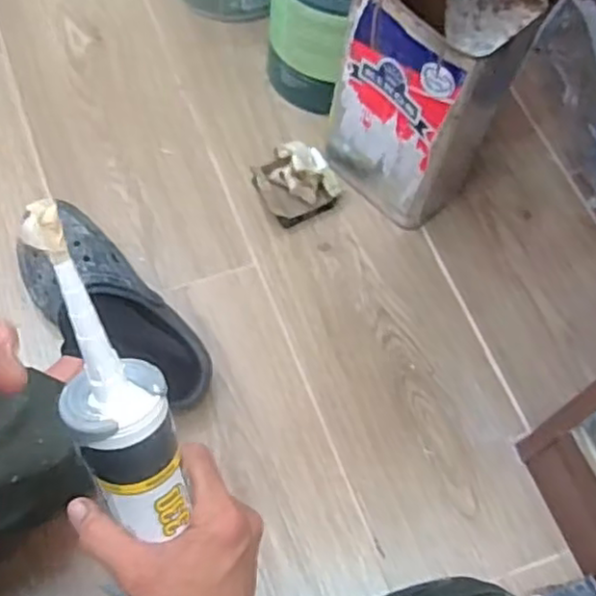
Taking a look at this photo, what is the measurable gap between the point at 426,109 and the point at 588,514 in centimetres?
40.7

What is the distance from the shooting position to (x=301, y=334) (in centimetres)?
74.2

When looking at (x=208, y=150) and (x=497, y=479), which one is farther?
(x=208, y=150)

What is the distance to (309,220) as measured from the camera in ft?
2.660

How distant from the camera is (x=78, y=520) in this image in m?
0.350

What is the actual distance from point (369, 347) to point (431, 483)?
6.36 inches

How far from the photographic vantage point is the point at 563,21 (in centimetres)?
88.5

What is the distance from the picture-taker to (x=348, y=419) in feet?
2.270

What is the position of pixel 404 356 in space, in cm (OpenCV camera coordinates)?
(11.4, 7.0, 73.9)

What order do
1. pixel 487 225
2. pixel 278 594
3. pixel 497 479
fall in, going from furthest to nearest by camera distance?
1. pixel 487 225
2. pixel 497 479
3. pixel 278 594

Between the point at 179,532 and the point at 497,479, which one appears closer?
the point at 179,532

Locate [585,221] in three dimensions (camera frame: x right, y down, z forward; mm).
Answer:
(334, -79, 844)

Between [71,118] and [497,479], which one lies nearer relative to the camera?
[497,479]

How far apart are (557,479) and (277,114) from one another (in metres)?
0.534

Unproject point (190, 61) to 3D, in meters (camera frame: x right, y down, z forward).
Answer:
(-0.147, -0.301, 0.949)

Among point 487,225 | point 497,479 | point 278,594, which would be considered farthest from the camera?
point 487,225

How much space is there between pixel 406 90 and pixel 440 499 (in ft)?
1.300

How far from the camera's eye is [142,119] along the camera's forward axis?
0.896 m

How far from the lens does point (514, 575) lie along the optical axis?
0.632 meters

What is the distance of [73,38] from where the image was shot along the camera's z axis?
3.061ft

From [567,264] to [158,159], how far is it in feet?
1.652

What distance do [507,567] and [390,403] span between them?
198 millimetres

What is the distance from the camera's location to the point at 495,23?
65.8 centimetres
